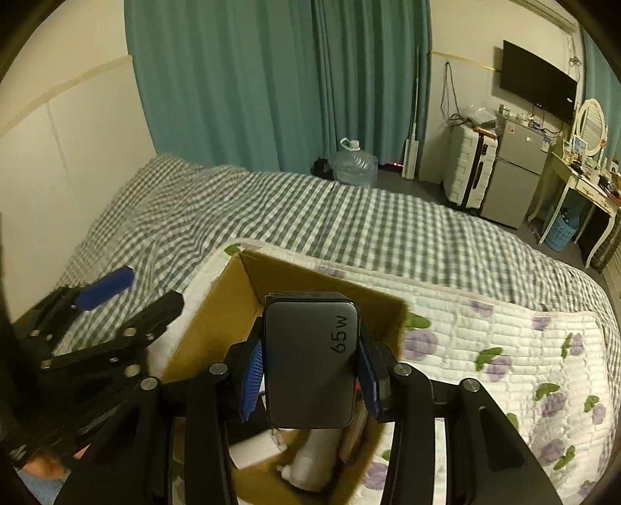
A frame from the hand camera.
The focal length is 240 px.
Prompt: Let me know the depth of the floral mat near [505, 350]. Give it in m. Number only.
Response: 0.236

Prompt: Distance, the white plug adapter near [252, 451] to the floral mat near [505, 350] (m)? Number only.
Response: 0.338

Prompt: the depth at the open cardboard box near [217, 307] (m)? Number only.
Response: 0.230

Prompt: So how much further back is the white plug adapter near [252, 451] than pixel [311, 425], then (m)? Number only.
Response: 0.077

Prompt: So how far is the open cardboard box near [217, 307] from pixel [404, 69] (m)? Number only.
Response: 2.045

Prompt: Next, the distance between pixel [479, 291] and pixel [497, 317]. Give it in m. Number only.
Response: 0.047

